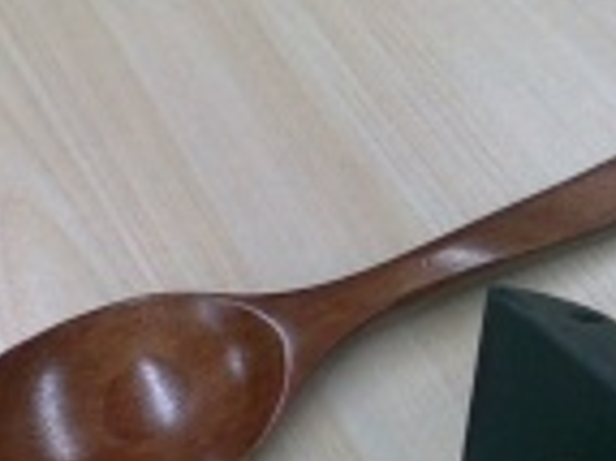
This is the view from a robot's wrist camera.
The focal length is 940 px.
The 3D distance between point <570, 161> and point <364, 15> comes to 0.057 m.
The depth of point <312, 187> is 0.194 m.
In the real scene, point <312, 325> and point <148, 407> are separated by 0.033 m, point to point.
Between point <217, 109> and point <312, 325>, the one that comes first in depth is point <312, 325>.
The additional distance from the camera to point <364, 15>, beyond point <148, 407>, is 0.051 m.
